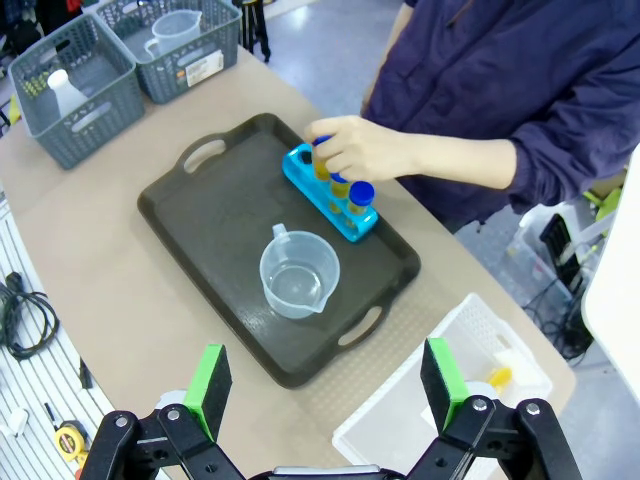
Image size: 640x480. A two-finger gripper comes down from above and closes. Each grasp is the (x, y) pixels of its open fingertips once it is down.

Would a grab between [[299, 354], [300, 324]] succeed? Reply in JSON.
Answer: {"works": false, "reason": "misses"}

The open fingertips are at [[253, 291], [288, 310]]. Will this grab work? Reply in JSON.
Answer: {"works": false, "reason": "finger_hits_object"}

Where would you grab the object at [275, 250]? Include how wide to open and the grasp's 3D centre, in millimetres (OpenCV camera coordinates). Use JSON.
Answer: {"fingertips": [[258, 308], [280, 282]], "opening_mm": 42, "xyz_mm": [-63, 60, 443]}

